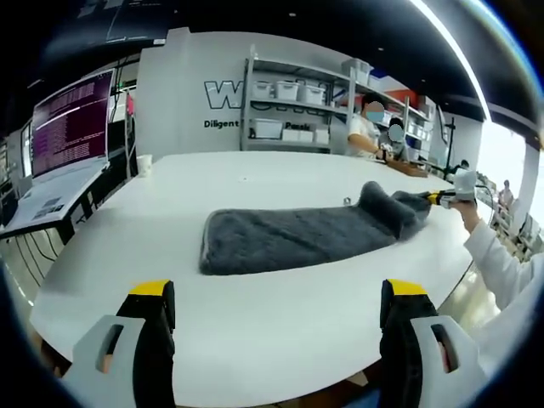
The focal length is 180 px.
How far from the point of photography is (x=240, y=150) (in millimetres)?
2757

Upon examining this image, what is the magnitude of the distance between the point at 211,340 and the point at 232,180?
517mm

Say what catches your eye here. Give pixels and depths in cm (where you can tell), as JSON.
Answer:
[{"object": "monitor", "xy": [72, 119]}, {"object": "paper cup", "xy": [144, 163], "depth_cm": 57.6}, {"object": "dark grey towel", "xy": [298, 235], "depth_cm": 31.7}, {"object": "white table", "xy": [255, 331], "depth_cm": 16.0}]

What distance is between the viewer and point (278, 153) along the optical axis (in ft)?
3.81

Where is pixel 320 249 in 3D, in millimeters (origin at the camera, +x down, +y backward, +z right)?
(75, -284, 75)

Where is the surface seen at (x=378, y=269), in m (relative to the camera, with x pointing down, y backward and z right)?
(0.111, -0.252, 0.174)

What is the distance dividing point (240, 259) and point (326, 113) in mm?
3306

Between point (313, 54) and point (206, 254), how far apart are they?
3.50m

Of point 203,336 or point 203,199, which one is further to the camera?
point 203,199

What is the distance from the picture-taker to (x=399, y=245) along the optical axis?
31.4 cm

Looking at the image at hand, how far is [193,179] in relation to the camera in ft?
1.94

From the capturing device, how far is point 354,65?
2.08 meters

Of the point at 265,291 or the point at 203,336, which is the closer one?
the point at 203,336

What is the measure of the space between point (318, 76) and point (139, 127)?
287.9cm

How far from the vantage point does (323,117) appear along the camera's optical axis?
291.6cm

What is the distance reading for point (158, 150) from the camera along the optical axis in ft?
7.29

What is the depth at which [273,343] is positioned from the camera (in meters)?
0.15

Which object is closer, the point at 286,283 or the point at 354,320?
the point at 354,320
